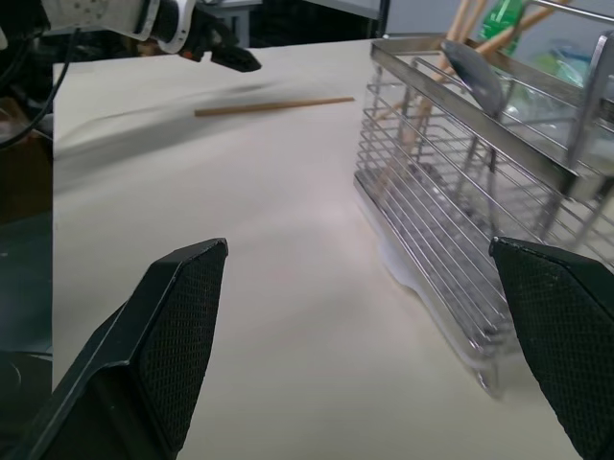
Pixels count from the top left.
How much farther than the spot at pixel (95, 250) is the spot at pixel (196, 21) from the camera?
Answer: The spot at pixel (196, 21) sits 6.0 inches further back.
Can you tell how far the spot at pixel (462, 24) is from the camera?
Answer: 11.9 inches from the camera.
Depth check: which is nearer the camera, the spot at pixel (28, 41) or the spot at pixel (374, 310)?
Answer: The spot at pixel (374, 310) sits closer.
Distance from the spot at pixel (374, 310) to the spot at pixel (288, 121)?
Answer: Straight line: 12.1 inches.
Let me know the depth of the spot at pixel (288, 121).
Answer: About 19.2 inches from the camera.
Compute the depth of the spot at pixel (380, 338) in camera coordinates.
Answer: That's 9.5 inches.
